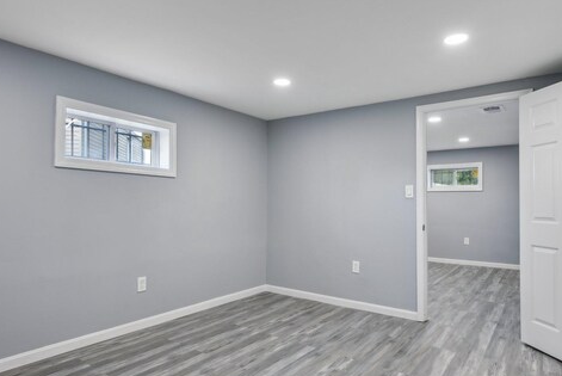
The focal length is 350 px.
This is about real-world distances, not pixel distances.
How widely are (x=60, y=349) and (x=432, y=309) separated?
12.0ft

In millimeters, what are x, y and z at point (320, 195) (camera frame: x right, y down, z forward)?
(498, 96, 4391)

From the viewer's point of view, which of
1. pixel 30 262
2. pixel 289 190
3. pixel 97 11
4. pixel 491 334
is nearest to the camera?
pixel 97 11

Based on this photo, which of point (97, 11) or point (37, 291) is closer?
point (97, 11)

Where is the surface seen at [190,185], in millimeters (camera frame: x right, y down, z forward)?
(-975, -19, 3824)

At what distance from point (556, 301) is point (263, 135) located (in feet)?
11.8

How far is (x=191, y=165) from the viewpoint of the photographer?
3.85m

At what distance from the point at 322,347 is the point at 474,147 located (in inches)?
221

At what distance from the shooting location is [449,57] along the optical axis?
9.01 ft

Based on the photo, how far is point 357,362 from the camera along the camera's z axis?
258cm

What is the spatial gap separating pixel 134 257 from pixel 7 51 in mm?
1822

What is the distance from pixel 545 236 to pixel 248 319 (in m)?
2.74

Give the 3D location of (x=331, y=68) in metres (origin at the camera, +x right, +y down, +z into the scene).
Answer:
(0.43, -1.00, 3.01)

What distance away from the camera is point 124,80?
3.27m

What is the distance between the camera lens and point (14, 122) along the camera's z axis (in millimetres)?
2577

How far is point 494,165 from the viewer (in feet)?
21.8

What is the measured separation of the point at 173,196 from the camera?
363 centimetres

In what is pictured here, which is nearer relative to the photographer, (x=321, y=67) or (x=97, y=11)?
(x=97, y=11)

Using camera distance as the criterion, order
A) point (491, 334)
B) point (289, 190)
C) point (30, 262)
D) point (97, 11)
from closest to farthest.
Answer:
1. point (97, 11)
2. point (30, 262)
3. point (491, 334)
4. point (289, 190)

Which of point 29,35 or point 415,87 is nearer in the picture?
point 29,35

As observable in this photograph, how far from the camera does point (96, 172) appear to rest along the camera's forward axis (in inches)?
118

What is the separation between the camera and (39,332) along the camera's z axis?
8.55 ft

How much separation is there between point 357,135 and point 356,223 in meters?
1.03
